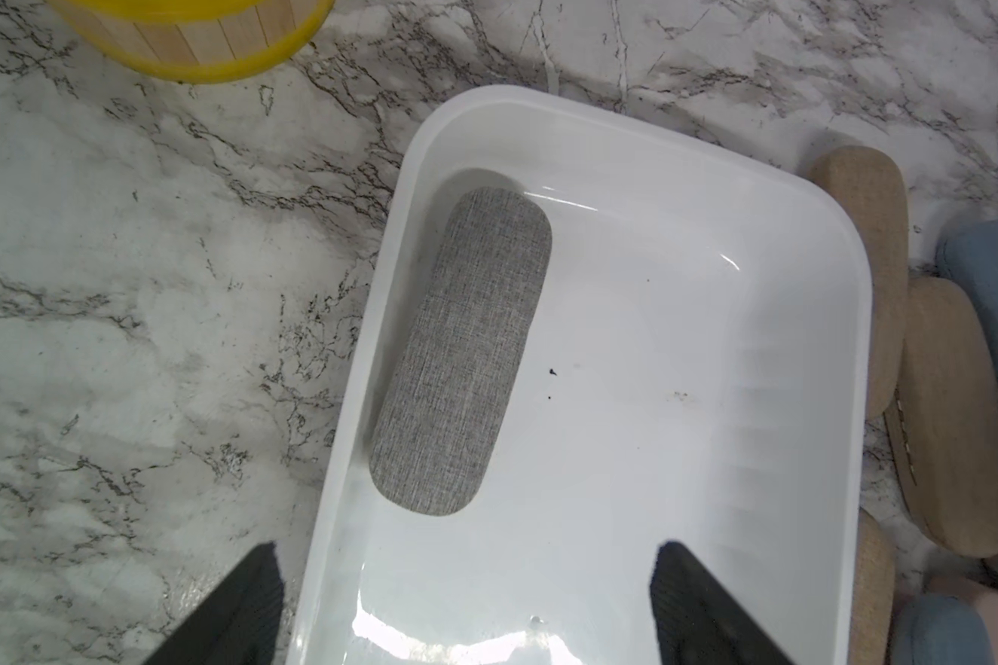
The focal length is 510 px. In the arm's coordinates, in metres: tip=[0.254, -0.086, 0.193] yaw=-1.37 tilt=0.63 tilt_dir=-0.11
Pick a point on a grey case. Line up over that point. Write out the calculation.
Grey case: pixel (460, 347)
Going straight down, the gripper lands at: (385, 434)
Offset right in the picture ≈ 0.035 m
Offset up in the picture ≈ 0.039 m
Picture right, in the arm's axes = (cos(yaw), sin(yaw)) = (cos(-1.37), sin(-1.37)) = (0.199, -0.980)
Picture up, in the arm's axes = (-sin(yaw), cos(yaw)) = (0.980, 0.199)
Move = offset right * picture right + offset up * picture up = 0.035 * (0.199, -0.980) + 0.039 * (0.980, 0.199) = (0.045, -0.027) m
Target = tip + move = (0.254, -0.086) + (0.045, -0.027) = (0.299, -0.113) m
Distance to move = sqrt(0.045^2 + (-0.027)^2) = 0.052 m
Lined up before moving (within 0.02 m)? 0.052 >= 0.02, so no
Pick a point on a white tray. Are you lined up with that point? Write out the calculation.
White tray: pixel (657, 410)
Going straight down, the gripper lands at: (385, 434)
Offset right in the picture ≈ 0.162 m
Offset up in the picture ≈ 0.004 m
Picture right, in the arm's axes = (cos(yaw), sin(yaw)) = (cos(-1.37), sin(-1.37)) = (0.199, -0.980)
Picture up, in the arm's axes = (-sin(yaw), cos(yaw)) = (0.980, 0.199)
Move = offset right * picture right + offset up * picture up = 0.162 * (0.199, -0.980) + 0.004 * (0.980, 0.199) = (0.036, -0.158) m
Target = tip + move = (0.254, -0.086) + (0.036, -0.158) = (0.290, -0.244) m
Distance to move = sqrt(0.036^2 + (-0.158)^2) = 0.162 m
Lined up (within 0.02 m)? 0.162 >= 0.02, so no
